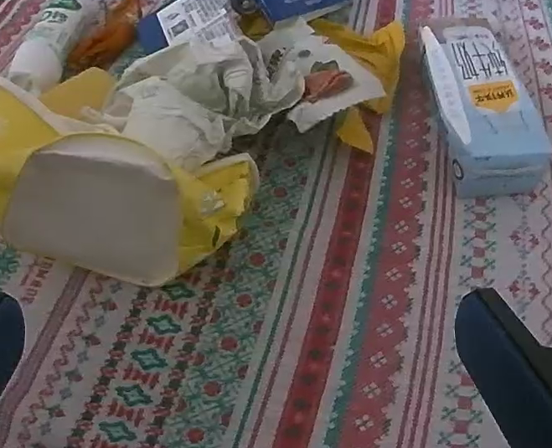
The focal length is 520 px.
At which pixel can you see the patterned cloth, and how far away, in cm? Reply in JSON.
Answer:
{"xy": [324, 397], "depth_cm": 20.5}

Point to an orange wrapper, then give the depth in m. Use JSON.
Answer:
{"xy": [110, 28], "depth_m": 0.315}

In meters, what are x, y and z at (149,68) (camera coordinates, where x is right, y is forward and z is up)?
(-0.060, 0.233, 0.073)

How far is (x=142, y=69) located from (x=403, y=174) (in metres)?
0.145

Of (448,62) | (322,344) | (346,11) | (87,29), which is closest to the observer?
(322,344)

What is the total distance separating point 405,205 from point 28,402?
0.665ft

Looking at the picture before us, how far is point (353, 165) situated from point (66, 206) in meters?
0.151

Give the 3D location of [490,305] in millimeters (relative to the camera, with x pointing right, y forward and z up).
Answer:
(45, 102, -18)

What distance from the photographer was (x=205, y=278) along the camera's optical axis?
23.5 cm

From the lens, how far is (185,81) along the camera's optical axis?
0.223 meters

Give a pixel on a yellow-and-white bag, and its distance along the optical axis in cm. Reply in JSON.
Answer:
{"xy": [106, 204], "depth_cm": 19.3}

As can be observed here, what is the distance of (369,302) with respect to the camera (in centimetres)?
22.9

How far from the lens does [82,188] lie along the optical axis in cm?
18.7

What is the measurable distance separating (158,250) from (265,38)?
155 millimetres

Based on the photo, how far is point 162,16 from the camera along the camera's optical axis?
302mm

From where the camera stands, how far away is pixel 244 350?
0.709 ft

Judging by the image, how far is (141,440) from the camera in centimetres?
19.2

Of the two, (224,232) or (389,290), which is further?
(389,290)

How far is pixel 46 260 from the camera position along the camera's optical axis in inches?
9.33

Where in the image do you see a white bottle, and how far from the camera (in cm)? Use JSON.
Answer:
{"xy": [52, 33], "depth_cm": 28.6}

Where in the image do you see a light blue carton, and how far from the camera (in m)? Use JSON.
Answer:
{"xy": [487, 104], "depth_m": 0.257}

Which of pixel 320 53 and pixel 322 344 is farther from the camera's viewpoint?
pixel 320 53
